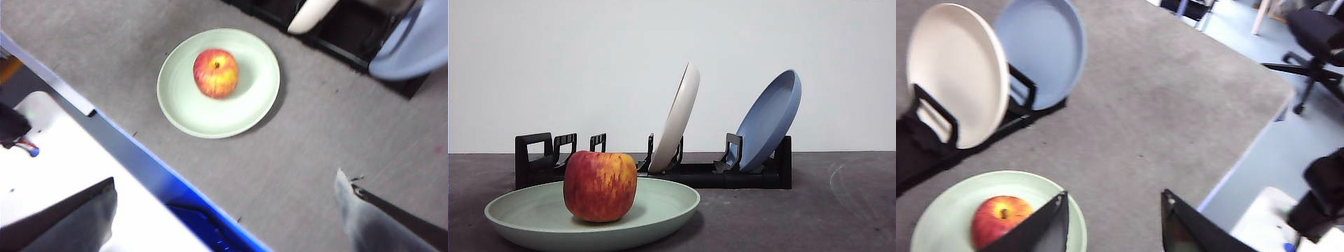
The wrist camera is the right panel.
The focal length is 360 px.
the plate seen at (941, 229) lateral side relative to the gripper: left
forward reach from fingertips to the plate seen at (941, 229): 26.6 centimeters
